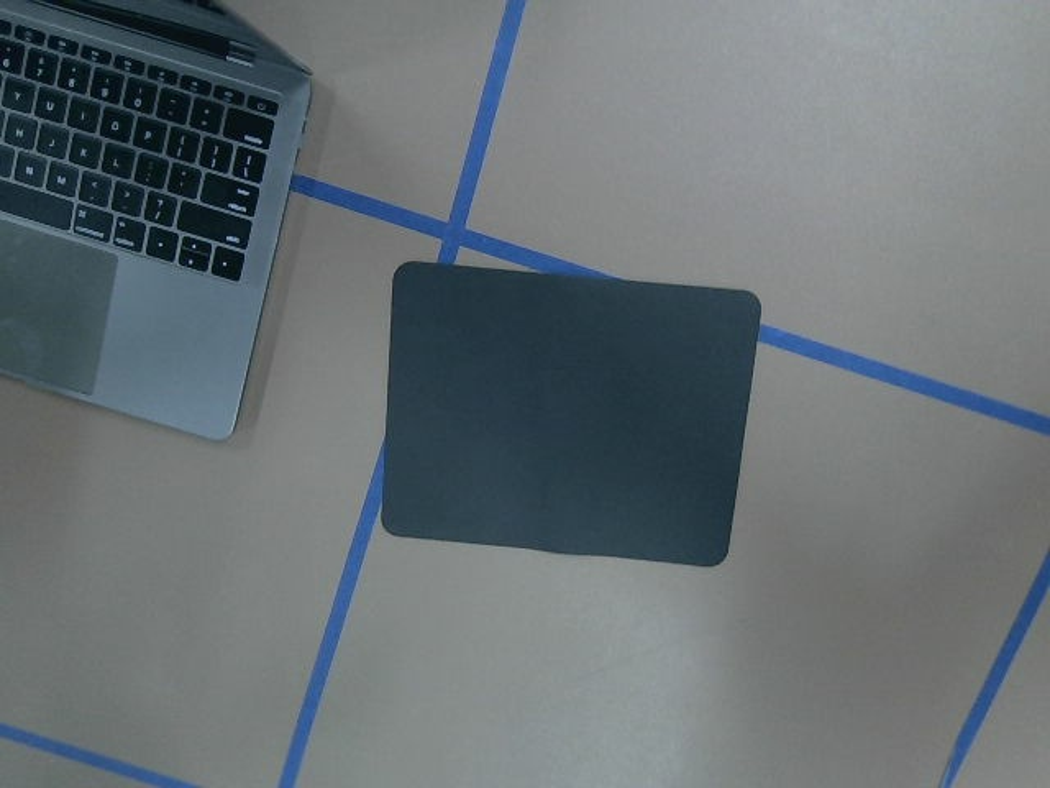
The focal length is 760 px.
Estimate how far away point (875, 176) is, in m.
0.41
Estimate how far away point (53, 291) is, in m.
0.43
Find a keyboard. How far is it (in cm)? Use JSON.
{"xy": [133, 155], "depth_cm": 41.6}
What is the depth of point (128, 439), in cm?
45.5
